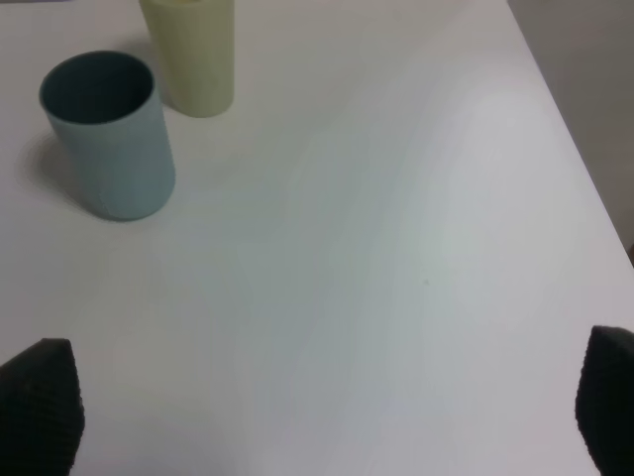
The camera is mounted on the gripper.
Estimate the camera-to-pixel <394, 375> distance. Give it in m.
0.368 m
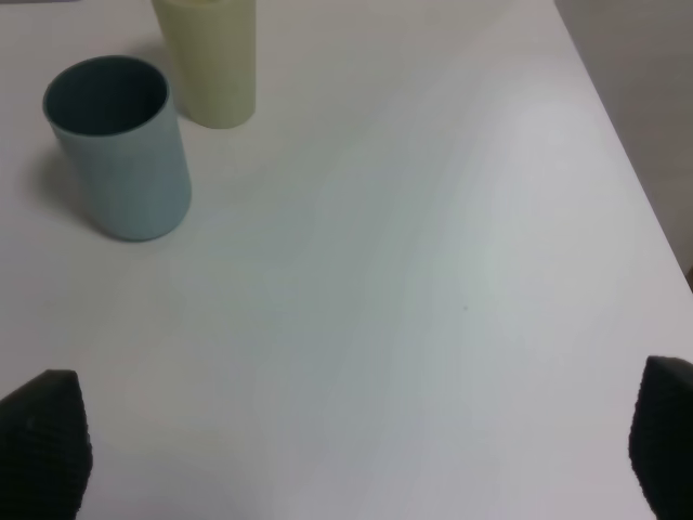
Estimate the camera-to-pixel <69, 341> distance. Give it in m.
0.387 m
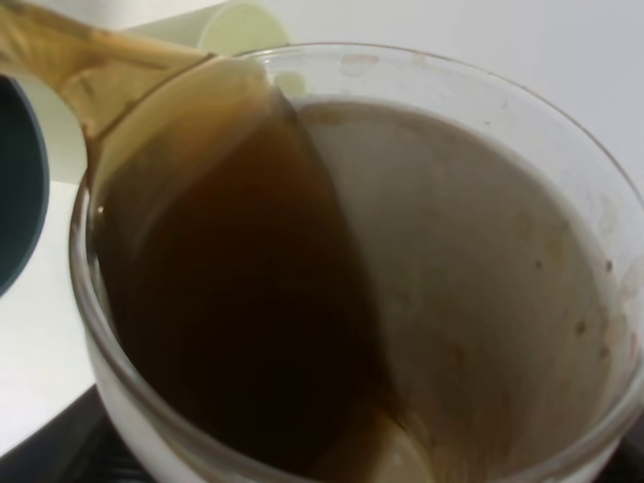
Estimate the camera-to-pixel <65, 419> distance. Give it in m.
0.092 m
